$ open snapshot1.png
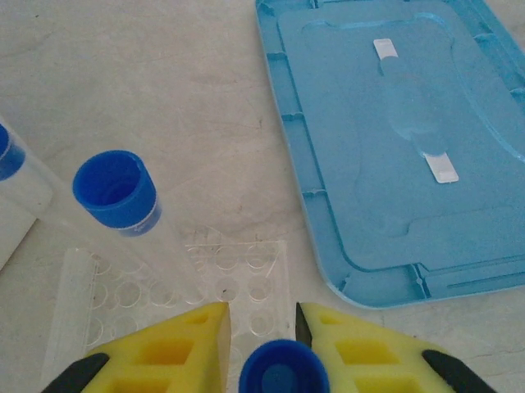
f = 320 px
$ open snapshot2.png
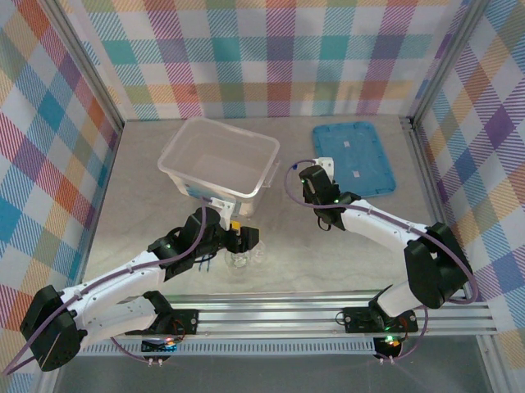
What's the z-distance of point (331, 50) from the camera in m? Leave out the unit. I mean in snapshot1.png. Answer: 0.316
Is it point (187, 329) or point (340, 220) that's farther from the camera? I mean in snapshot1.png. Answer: point (340, 220)
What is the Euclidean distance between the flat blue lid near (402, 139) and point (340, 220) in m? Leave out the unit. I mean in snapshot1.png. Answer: 0.096
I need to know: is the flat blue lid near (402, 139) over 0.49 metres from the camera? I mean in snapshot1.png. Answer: No
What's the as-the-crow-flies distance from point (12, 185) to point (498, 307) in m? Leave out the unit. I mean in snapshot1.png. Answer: 0.279
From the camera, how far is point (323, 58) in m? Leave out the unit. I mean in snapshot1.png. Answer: 0.310
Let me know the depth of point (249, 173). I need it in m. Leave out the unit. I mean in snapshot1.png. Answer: 0.259
